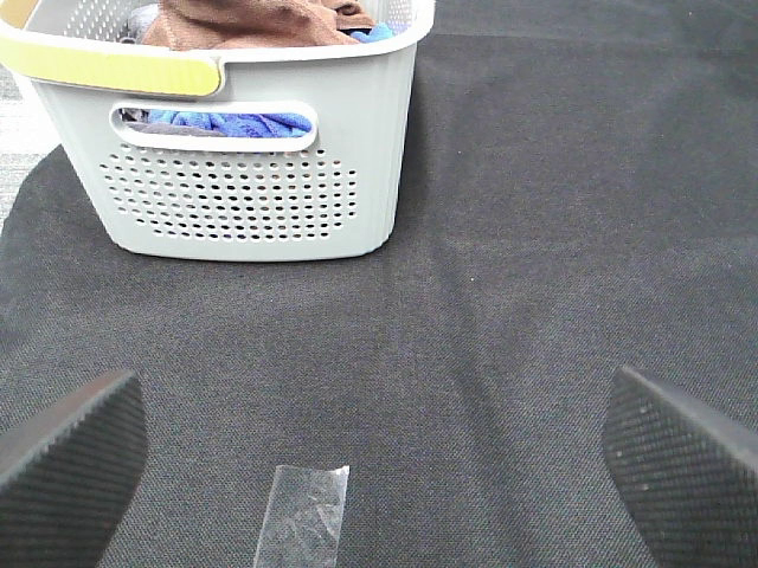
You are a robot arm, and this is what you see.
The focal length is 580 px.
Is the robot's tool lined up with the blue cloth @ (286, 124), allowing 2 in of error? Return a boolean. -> False
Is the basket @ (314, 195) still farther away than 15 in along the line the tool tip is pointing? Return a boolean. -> False
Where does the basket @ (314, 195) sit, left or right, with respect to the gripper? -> Left
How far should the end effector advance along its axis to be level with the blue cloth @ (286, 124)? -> 317 mm
